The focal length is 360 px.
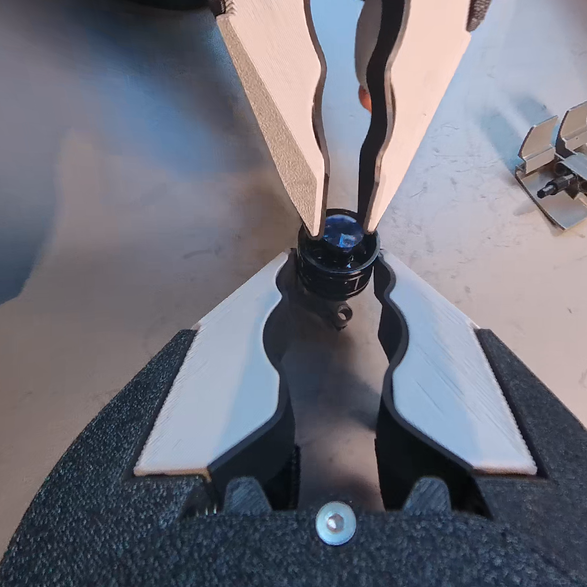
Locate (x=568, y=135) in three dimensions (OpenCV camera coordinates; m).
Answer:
(0.155, -0.089, 0.181)

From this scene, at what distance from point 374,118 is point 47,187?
14.5cm

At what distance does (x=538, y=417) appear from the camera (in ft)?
0.216

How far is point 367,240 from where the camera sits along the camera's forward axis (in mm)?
132

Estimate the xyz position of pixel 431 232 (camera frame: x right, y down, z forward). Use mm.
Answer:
(70, -31, 172)

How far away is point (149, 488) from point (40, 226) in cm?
14.4

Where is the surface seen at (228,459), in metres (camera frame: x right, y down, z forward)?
(-0.011, 0.029, 0.066)

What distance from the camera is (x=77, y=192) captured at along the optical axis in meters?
0.172

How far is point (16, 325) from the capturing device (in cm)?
15.4

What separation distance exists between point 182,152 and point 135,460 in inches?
5.91

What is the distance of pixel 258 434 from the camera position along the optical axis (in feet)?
0.227

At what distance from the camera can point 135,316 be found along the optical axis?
0.512 feet

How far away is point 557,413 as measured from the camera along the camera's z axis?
0.216 feet

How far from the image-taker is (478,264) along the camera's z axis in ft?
0.547

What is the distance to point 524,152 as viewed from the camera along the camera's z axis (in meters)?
0.174
